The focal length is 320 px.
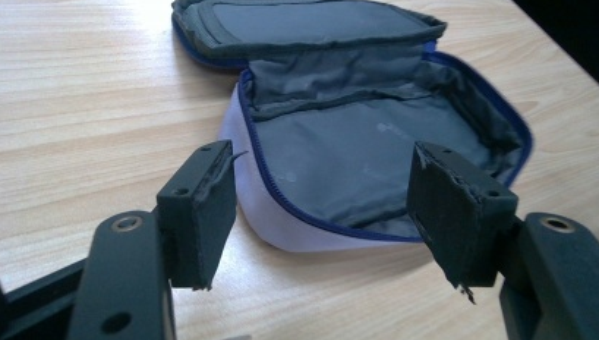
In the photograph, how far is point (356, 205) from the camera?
19.1cm

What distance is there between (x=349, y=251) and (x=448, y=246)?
4.37 inches

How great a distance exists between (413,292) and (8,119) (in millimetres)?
249

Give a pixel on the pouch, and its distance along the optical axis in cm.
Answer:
(344, 150), 21.8 cm

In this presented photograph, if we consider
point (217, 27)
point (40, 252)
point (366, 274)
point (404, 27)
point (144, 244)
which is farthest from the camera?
point (404, 27)

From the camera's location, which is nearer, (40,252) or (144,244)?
(144,244)

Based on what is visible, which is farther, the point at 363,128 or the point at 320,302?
the point at 363,128

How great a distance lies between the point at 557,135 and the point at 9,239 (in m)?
0.441

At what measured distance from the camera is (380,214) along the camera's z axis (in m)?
0.189

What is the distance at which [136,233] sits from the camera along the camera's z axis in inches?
2.73

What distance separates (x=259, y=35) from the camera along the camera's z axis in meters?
0.216

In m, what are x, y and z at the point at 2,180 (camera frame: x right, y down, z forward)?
(-0.147, 0.005, 0.158)

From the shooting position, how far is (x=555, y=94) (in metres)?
0.364

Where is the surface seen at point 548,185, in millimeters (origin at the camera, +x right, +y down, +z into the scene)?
(221, 14, 277)

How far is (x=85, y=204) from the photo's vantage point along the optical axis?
0.163m

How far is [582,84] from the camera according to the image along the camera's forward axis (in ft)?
1.302

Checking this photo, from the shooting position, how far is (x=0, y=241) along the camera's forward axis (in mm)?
146

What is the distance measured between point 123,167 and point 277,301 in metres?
0.112
